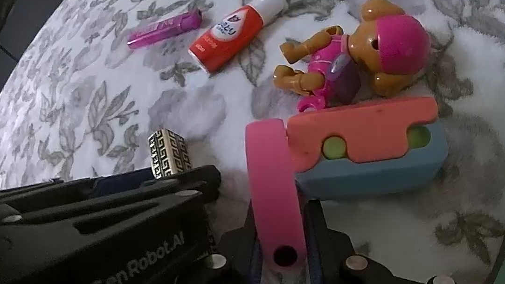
How long do you think the pink wristband is?
A: 54 mm
B: 22 mm
C: 34 mm
A
How wide must the gripper open to fit around the pink wristband? Report lengths in millimeters.
16 mm.
For this photo, is the orange-and-blue block toy or the pink wristband closer to the camera?
A: the orange-and-blue block toy
B: the pink wristband
B
What's the as-the-crow-flies distance from the orange-and-blue block toy located at column 365, row 154 to the pink wristband located at column 274, row 196?
A: 18 mm
B: 45 mm
C: 28 mm
B
